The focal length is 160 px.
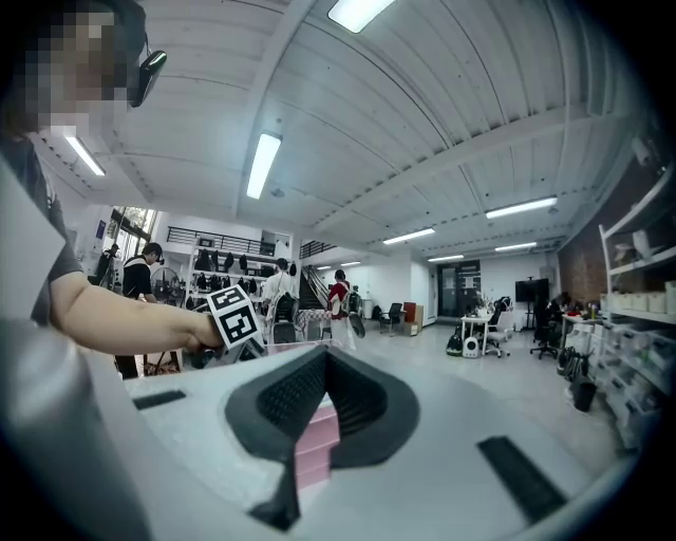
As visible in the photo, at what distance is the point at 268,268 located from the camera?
3.39 meters

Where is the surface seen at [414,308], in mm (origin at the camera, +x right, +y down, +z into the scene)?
(2934, 1242, 4935)

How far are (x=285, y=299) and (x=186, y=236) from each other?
8745 mm

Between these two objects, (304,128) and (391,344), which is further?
(391,344)

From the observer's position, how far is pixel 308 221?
4068mm

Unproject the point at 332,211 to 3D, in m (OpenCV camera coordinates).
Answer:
(0.104, -1.349, 3.498)

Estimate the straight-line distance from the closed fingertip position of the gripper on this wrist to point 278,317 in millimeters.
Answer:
2188

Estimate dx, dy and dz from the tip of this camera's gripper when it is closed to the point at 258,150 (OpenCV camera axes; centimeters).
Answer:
(-71.1, -130.7, 124.7)

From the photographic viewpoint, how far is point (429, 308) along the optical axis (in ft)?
18.77

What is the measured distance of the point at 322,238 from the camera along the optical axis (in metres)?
4.53

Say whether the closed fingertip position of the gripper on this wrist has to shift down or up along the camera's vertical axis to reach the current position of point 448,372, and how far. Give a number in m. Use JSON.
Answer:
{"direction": "down", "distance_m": 1.727}

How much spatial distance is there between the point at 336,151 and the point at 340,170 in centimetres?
38.1

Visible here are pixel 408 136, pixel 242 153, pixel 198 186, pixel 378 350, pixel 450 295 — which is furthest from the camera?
pixel 450 295

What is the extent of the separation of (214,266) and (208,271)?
0.15 m

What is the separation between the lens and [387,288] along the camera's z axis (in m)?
5.85

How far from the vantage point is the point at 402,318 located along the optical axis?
495.6 centimetres

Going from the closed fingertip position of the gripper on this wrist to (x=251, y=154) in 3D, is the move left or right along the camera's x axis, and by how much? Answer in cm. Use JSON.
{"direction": "left", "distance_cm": 105.1}

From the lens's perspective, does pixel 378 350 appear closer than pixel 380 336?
Yes

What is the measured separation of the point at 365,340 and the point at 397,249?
3.38m

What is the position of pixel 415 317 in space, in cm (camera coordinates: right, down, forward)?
(297.6, 156.6, 489.7)

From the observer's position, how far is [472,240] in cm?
407.1

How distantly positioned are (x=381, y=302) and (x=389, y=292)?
0.53 metres

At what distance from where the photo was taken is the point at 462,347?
2712 millimetres

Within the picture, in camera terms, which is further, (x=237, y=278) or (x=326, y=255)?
(x=326, y=255)

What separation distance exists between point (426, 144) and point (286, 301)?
2730mm

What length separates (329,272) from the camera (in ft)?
22.18

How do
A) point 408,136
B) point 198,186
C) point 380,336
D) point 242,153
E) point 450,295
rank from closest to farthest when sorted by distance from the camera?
point 408,136 < point 242,153 < point 198,186 < point 380,336 < point 450,295
